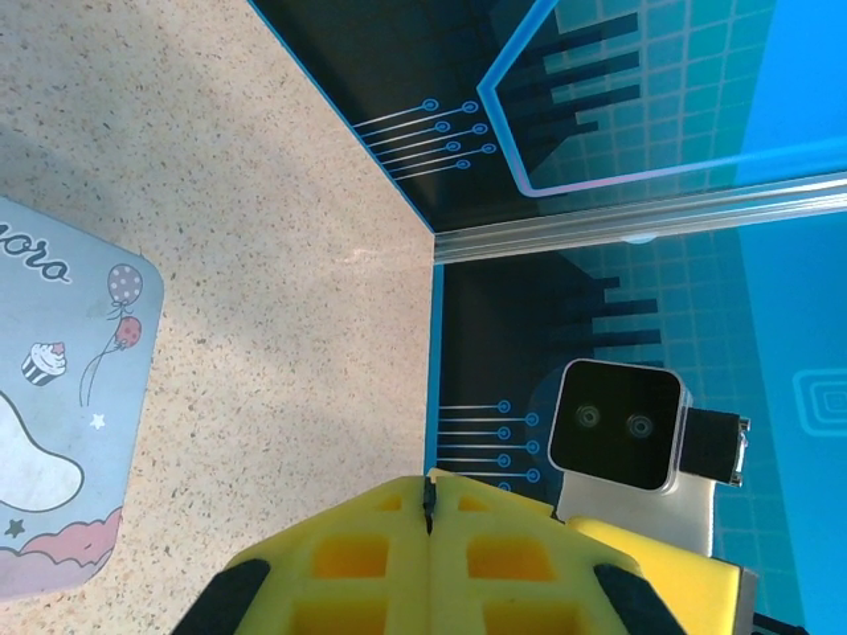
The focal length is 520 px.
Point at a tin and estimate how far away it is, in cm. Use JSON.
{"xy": [53, 437], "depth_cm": 18.1}
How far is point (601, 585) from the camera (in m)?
0.06
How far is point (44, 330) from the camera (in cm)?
18.0
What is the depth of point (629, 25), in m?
0.46
